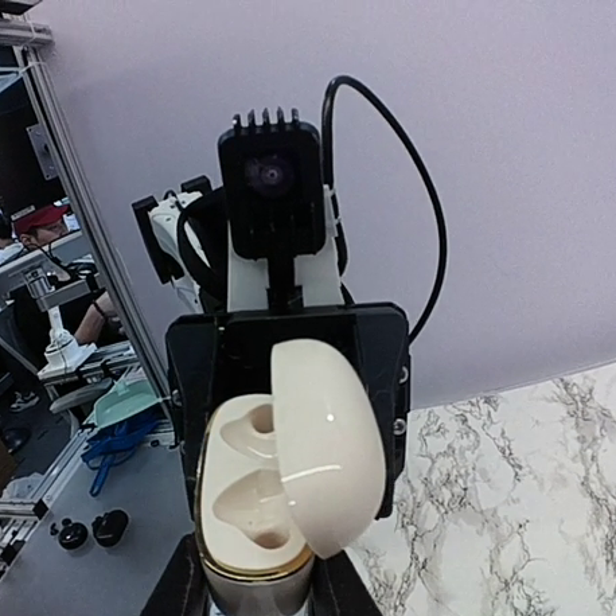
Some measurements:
Say whether the charging case located at (291, 484) is less than 5.7 centimeters from the pincer tips.
yes
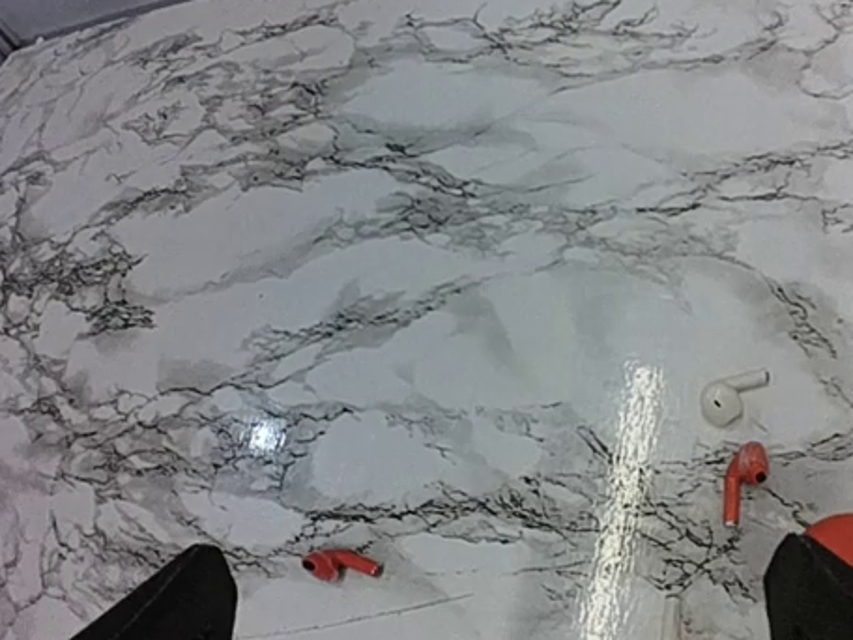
Say whether the red earbud located at (751, 466) is less than 37 centimeters from the pincer tips.
yes
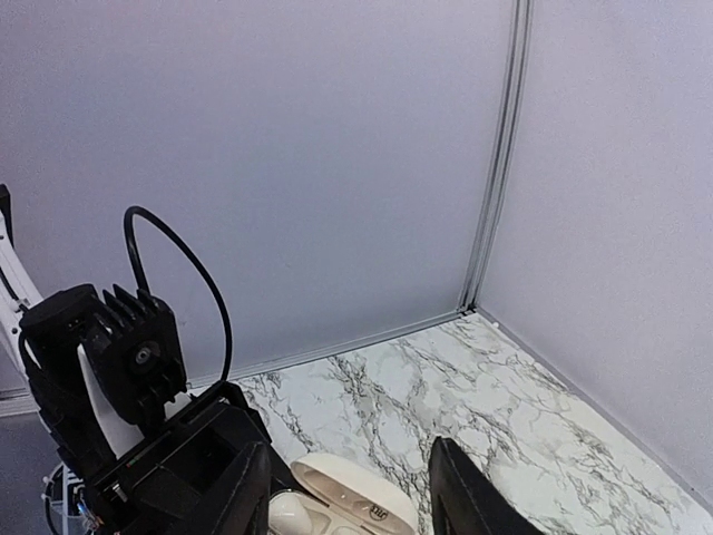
Say whether the charging case located at (358, 502) is less than 2.2 centimeters from the pincer tips.
no
